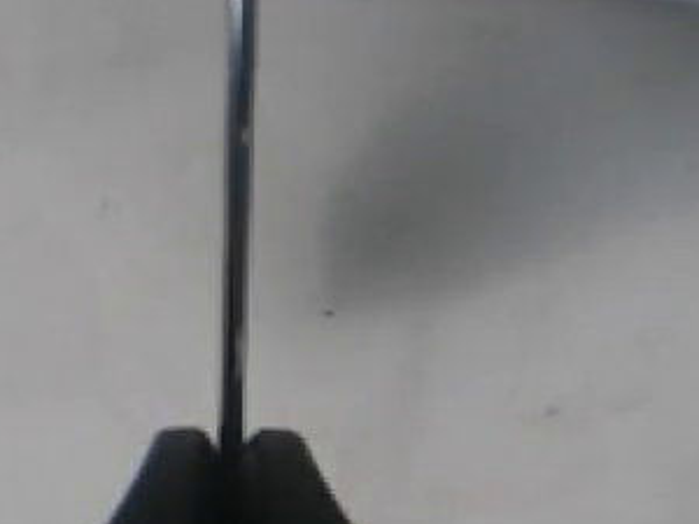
From the camera, how far is pixel (64, 434)? Report lengths in inches. Round it. Number only.
=> 6
Tell which is farther away: the metal skewer at (236, 119) or pixel (602, 427).
=> pixel (602, 427)
how far away is pixel (380, 136) from the camera in this shot
Report lengths in inches. Round it. Number only.
=> 6
Pixel (602, 371) — depth? Report lengths in inches. Round it. Number only.
=> 7
So how far away from us is pixel (371, 110) in this picture? Report lengths in inches. Round it. Number only.
=> 6
Camera-to-pixel (315, 357) range? Report lengths in inches. Round it. Number only.
=> 6
The metal skewer at (236, 119) is how far from pixel (64, 434)? Report lengths in inches. Round it. Number only.
=> 2
Looking at this photo, what's the depth of pixel (585, 338)? Report lengths in inches. Round it. Number only.
=> 7
